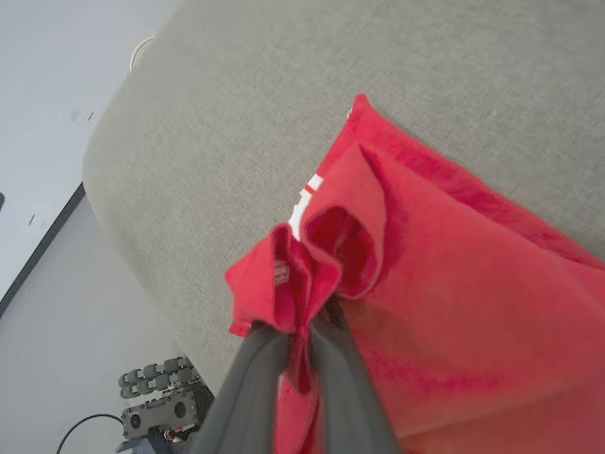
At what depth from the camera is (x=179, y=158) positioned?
331 millimetres

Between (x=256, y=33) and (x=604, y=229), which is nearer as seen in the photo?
(x=604, y=229)

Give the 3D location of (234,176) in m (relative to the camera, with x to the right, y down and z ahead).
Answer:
(-0.062, -0.045, 0.284)

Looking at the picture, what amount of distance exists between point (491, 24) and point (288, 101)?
0.15m

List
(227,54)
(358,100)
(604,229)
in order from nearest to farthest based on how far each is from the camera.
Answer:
(604,229) < (358,100) < (227,54)

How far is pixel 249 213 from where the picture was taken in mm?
266

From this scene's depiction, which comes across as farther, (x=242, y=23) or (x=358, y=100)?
(x=242, y=23)

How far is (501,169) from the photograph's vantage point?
0.18 m

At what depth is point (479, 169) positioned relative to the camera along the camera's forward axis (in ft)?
0.61

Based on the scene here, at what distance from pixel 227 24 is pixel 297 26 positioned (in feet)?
0.34

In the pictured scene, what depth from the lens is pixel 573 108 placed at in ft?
0.57

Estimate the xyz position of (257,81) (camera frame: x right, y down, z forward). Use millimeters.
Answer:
(-42, -135, 299)

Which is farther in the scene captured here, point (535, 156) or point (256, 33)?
point (256, 33)

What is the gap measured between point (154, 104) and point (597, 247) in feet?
1.42

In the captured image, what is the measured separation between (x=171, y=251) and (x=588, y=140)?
33.2 centimetres

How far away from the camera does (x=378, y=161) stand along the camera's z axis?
0.19 meters

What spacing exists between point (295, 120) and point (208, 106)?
0.383 ft

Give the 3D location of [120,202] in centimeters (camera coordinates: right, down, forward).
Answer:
(-22.6, -3.0, 38.2)

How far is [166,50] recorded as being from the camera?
0.41 m

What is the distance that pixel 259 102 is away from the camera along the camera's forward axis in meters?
0.29

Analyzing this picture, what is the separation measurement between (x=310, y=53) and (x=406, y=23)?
7.9 cm

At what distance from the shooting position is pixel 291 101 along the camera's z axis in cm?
27.2

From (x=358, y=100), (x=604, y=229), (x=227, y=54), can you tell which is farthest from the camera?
(x=227, y=54)
